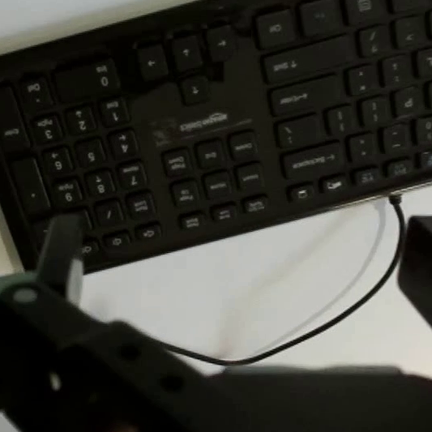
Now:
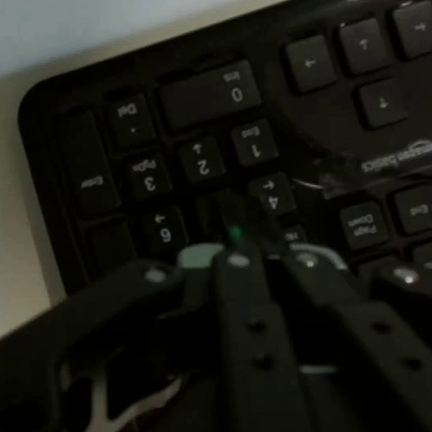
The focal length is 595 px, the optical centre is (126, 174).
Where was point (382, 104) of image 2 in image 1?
[195, 90]
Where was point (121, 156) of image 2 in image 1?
[31, 116]
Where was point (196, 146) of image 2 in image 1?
[78, 112]
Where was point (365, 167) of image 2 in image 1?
[182, 127]
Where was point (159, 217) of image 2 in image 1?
[54, 154]
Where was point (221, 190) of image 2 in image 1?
[93, 140]
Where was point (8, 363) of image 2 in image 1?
on the gripper
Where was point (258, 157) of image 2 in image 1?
[116, 120]
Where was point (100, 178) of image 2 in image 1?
[17, 130]
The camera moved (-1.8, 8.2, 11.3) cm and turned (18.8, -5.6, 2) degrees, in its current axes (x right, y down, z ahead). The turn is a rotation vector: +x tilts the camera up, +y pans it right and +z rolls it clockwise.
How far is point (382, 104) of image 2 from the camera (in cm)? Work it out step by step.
Match in image 1: (195, 90)
Lens distortion: small
Corrected for the turn = (195, 90) rotated by (-18.8, 5.6, -2) degrees = (256, 284)
Disparity in y = 284 - 104 = 180 px
Pixels from centre = 284 - 174 = 110 px
Depth = (focal length · move down - pixels from centre · move ahead) / disparity = (595 · 8.2 - 110 · 11.3) / 180 = (4879 - 1243) / 180 = 3636 / 180 = 20.2 cm
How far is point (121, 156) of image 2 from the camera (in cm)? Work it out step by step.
Match in image 1: (31, 116)
Lens distortion: small
Corrected for the turn = (31, 116) rotated by (-18.8, 5.6, -2) degrees = (90, 316)
Disparity in y = 316 - 156 = 160 px
Pixels from centre = 316 - 174 = 142 px
Depth = (focal length · move down - pixels from centre · move ahead) / disparity = (595 · 8.2 - 142 · 11.3) / 160 = (4879 - 1604.6) / 160 = 3274.4 / 160 = 20.5 cm
